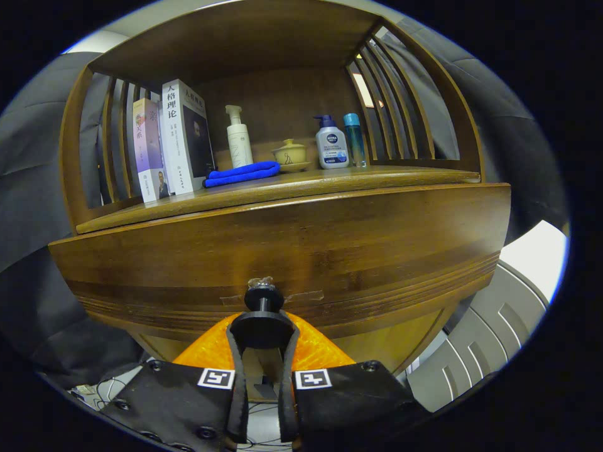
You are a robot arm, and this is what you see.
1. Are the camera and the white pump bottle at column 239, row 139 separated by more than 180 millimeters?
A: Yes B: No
A: Yes
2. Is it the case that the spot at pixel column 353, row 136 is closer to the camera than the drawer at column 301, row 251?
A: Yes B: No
B: No
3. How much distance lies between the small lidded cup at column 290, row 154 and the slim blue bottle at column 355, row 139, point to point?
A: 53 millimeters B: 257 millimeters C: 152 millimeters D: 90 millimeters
C: 152 millimeters
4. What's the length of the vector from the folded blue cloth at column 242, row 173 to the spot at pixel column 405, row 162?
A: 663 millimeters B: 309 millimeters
B: 309 millimeters
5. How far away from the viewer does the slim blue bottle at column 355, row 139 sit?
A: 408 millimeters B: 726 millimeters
A: 408 millimeters
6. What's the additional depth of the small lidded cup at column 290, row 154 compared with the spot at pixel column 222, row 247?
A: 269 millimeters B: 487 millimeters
A: 269 millimeters
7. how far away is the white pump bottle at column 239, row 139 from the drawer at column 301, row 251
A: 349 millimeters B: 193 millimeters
A: 349 millimeters
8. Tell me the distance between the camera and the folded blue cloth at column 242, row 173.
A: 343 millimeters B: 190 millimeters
A: 343 millimeters
